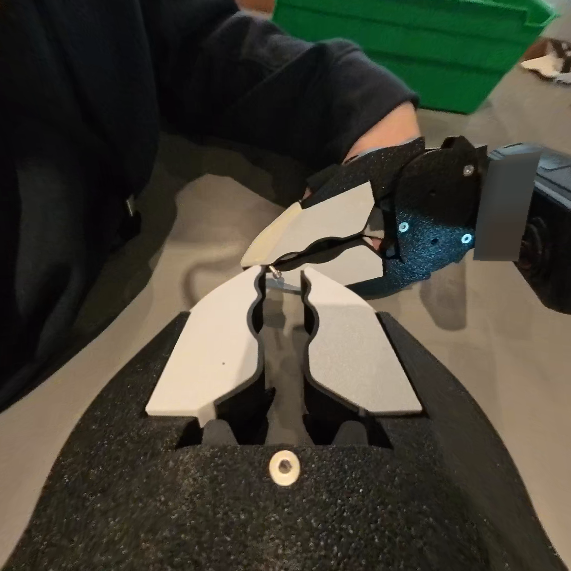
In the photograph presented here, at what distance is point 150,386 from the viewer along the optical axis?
0.220 feet

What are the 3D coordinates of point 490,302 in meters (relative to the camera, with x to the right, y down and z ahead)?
(0.169, 0.014, 0.213)

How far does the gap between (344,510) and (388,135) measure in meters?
0.203

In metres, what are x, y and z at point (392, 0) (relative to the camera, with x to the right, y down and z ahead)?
(0.105, -0.281, 0.260)

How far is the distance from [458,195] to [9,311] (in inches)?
9.55

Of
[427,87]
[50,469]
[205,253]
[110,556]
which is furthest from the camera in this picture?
[427,87]

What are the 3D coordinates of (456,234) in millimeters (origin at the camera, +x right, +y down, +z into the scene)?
(105, -31, 160)

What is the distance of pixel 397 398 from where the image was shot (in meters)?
0.064

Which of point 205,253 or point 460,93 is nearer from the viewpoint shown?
point 205,253

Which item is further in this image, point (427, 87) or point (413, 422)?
point (427, 87)

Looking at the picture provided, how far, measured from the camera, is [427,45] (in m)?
0.291

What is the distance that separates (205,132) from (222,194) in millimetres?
83

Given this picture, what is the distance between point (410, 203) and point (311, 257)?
0.216 ft

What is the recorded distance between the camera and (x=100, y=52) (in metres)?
0.146

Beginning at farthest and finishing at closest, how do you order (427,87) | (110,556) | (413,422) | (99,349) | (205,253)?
(427,87), (205,253), (99,349), (413,422), (110,556)

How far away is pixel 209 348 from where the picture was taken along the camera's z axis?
0.257ft

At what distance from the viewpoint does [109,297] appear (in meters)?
0.182

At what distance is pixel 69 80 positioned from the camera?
0.419 ft

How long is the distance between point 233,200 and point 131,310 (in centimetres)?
12.8

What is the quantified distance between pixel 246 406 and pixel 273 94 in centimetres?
23.1

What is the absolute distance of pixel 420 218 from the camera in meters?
0.154

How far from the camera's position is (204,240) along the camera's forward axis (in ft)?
0.702

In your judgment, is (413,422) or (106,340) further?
(106,340)
